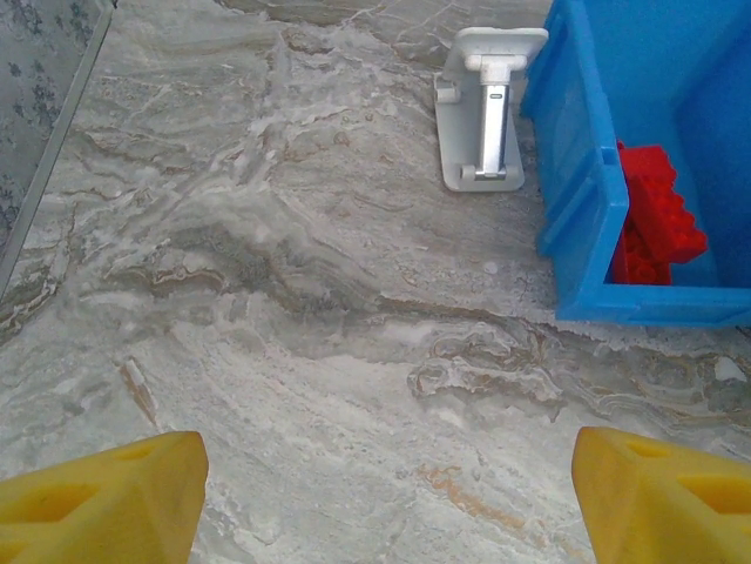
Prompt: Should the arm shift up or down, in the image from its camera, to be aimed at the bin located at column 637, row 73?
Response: Move up in the image.

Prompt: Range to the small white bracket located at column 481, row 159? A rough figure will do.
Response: 0.35 m or so.

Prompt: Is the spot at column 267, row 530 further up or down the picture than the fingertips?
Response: In the picture, the spot at column 267, row 530 appears further down.

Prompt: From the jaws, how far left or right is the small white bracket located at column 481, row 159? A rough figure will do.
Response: Best guess: 0.07 m right.

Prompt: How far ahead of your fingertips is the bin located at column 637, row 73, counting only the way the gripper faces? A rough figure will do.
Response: Approximately 0.36 m.

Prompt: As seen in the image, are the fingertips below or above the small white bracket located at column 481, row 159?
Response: In the image, the fingertips are below the small white bracket located at column 481, row 159.

